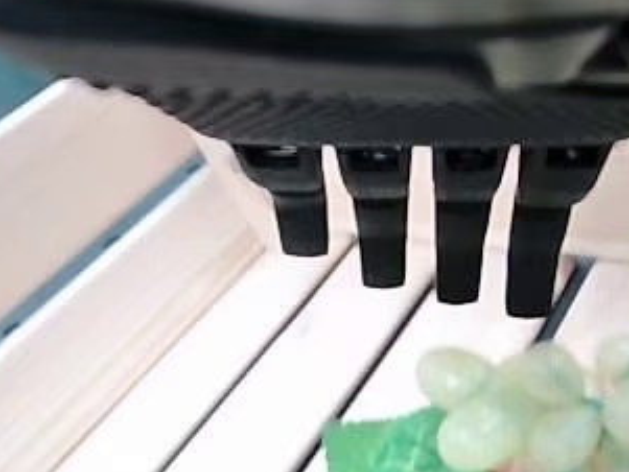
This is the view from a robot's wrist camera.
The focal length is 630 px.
Prompt: Check which of the surface at (584, 464) and the surface at (320, 293) is farther from the camera.
A. the surface at (584, 464) B. the surface at (320, 293)
Response: B

Prompt: Check which of the surface at (531, 301) and the surface at (444, 391) is farther from the camera.
A. the surface at (444, 391) B. the surface at (531, 301)
Response: A

Prompt: Check which of the surface at (613, 270) and the surface at (291, 305) is farther from the camera.
A. the surface at (613, 270) B. the surface at (291, 305)
Response: B

Prompt: From the camera's point of view, is the surface at (138, 155) more than 6 in away?
A. Yes B. No
Response: A

Prompt: How far is the surface at (291, 305) located from the surface at (584, 464)?
A. 28 in B. 7 in C. 14 in D. 55 in
Response: B

